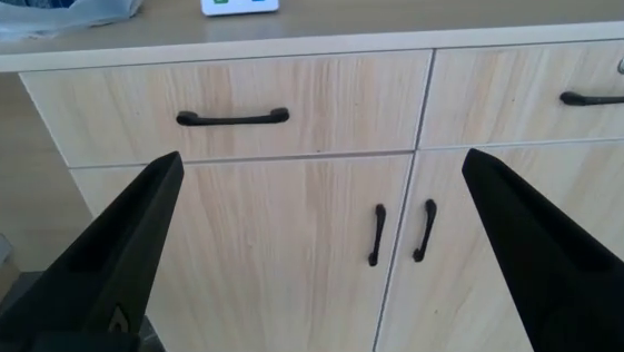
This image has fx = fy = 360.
The distance from the camera to the spot at <39, 231> is 1093 millimeters.
Between the spot at <452, 185> and the spot at <11, 221>, the more distant from the lens is the spot at <11, 221>.
The picture puts the spot at <25, 148> at a depth of 911 millimeters.
The picture puts the spot at <395, 33> at a depth of 321 millimeters.
Straight-line distance, the spot at <11, 221> to the spot at <363, 145>: 1184 millimeters.
